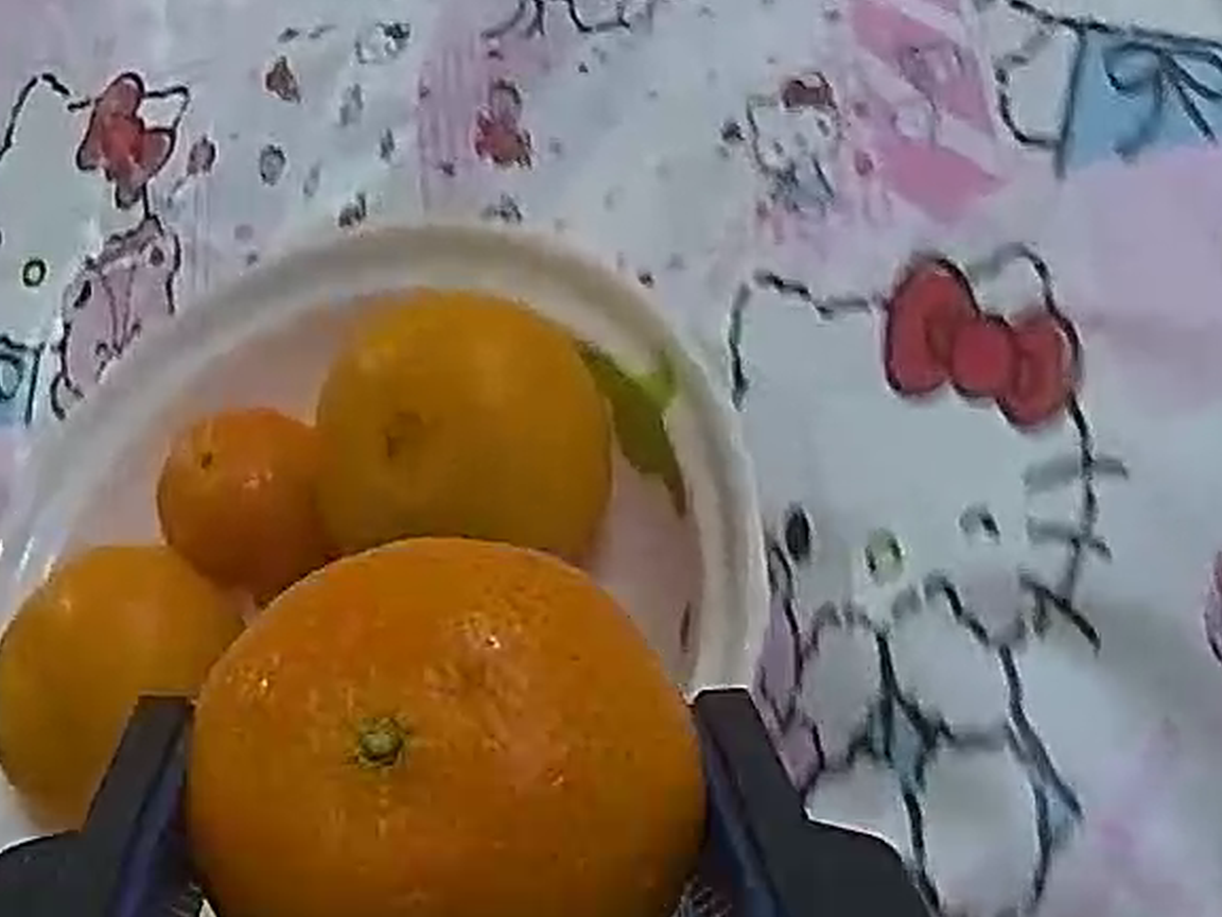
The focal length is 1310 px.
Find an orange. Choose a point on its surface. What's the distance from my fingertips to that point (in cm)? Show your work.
Where the fingertips would meet: pixel (453, 761), depth ≈ 12.9 cm
Orange: pixel (442, 763), depth ≈ 9.4 cm
Ahead = object depth - fingertip depth = 9.4 - 12.9 = -3.5 cm
Right of the fingertips ≈ -0.1 cm
Down from the fingertips ≈ -1.0 cm
Total distance = sqrt(ahead^2 + right^2 + down^2) = sqrt((-3.5)^2 + (-0.1)^2 + (-1.0)^2) = 3.6 cm
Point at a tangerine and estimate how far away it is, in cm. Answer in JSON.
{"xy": [124, 629], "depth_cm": 25.8}
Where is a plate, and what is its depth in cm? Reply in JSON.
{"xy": [688, 572], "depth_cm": 24.9}
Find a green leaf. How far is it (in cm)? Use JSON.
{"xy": [641, 398], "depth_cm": 26.9}
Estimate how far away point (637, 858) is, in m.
0.095
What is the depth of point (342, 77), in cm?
35.5
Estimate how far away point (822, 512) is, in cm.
24.0
